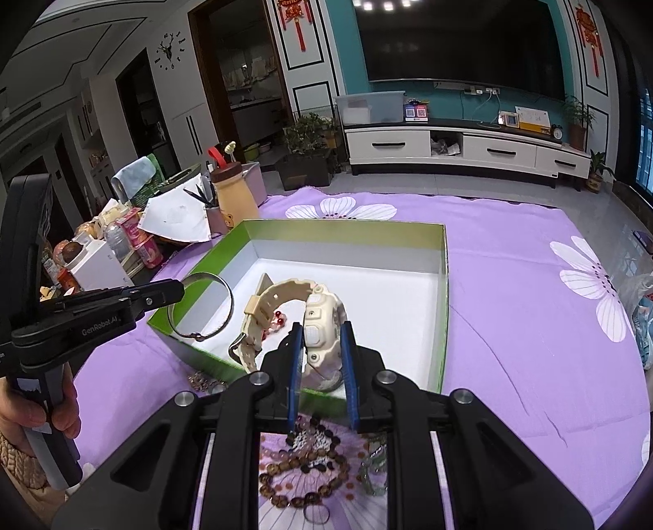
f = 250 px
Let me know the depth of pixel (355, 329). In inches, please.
Pixel (355, 329) sits about 10.3 in away.

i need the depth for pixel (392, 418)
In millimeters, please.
It's 61 mm away.

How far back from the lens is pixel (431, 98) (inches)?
Close to 60.1 in.

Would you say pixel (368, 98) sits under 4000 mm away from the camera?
Yes

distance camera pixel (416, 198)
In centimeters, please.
47.1 cm.

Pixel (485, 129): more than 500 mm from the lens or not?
Yes

